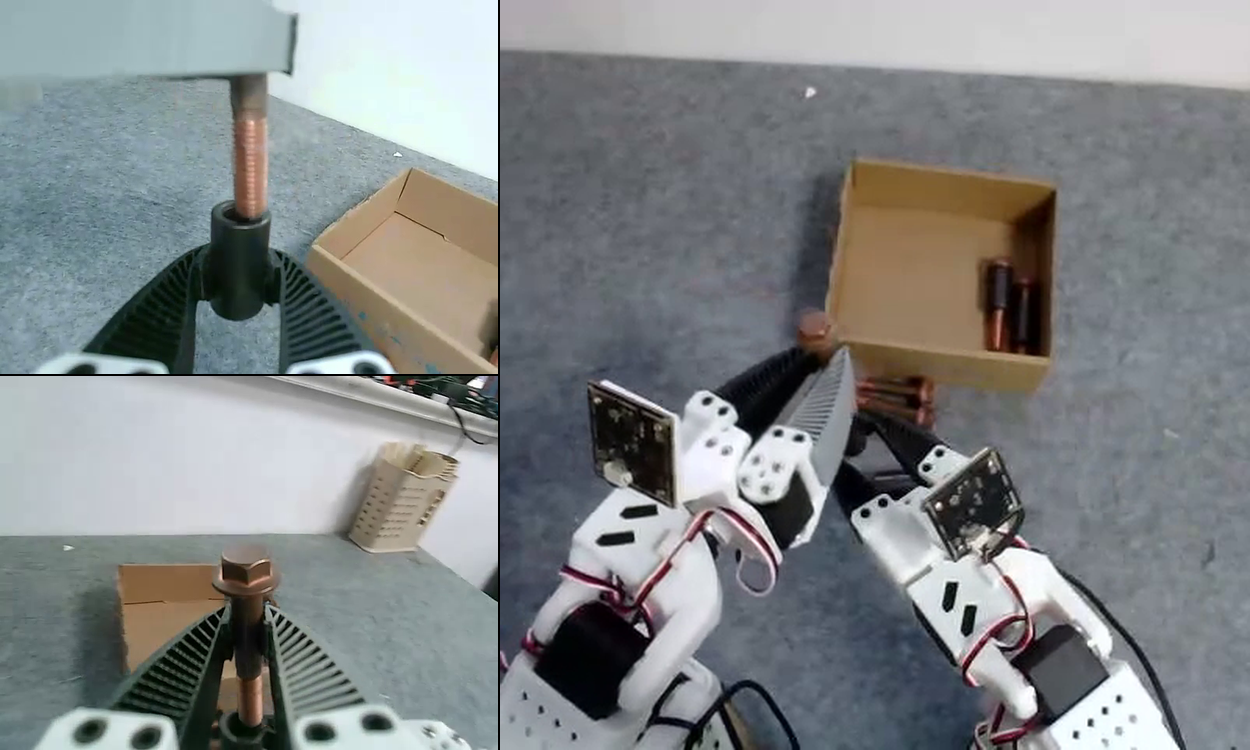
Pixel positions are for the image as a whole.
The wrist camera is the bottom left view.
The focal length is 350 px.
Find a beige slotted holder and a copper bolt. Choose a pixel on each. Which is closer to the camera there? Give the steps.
Beige slotted holder: pixel (401, 496), depth: about 63.5 cm
Copper bolt: pixel (247, 575), depth: about 10.8 cm
Depths: 10.8 < 63.5
Closer: copper bolt
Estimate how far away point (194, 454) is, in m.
0.486
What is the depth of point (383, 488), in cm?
65.0
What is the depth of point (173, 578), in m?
0.384
